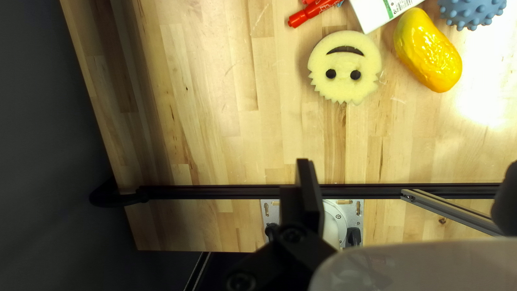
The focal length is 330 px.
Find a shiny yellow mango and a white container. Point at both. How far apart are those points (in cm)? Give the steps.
Shiny yellow mango: pixel (428, 54), depth ≈ 43.7 cm
White container: pixel (369, 14), depth ≈ 44.0 cm
Difference across the image ≈ 9.3 cm
Depth difference = 44.0 - 43.7 = 0.3 cm
Distance = √(difference across the image² + depth difference²) = √(9.3² + 0.3²) = 9.3 cm
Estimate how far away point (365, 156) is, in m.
0.561
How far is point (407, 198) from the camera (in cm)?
55.0
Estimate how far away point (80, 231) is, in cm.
59.9
